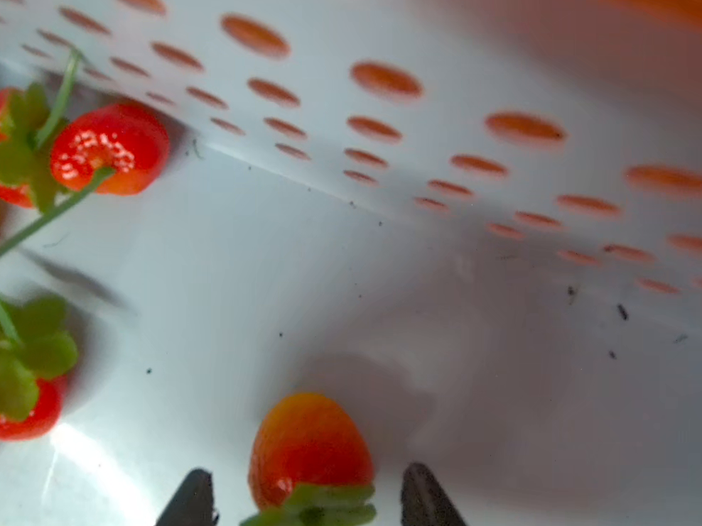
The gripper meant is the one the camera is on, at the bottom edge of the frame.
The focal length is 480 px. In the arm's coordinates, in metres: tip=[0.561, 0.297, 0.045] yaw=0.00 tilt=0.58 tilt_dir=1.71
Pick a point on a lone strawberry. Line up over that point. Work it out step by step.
Lone strawberry: pixel (308, 440)
Where the gripper would land: (315, 488)
Error right in the image ≈ -0.002 m
Error up in the image ≈ 0.008 m
Image right, in the arm's axes = (cos(yaw), sin(yaw)) = (cos(0.00), sin(0.00)) = (1.000, 0.000)
Image up, in the arm's axes = (-sin(yaw), cos(yaw)) = (0.000, 1.000)
Move = error right × image right + error up × image up = -0.002 × (1.000, 0.000) + 0.008 × (0.000, 1.000) = (-0.002, 0.008) m
New position = tip + move = (0.561, 0.297) + (-0.002, 0.008) = (0.559, 0.305) m
Distance to move = √((-0.002)² + 0.008²) = 0.008 m
Lined up already (within 0.02 m)? 0.008 < 0.02, so yes
